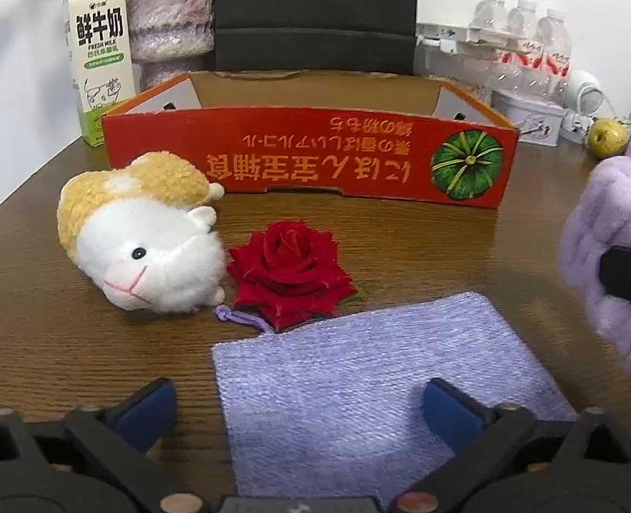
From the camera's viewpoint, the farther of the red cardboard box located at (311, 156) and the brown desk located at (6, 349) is the red cardboard box.
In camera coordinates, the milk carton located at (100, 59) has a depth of 40 cm.
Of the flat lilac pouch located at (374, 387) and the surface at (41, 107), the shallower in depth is the flat lilac pouch located at (374, 387).
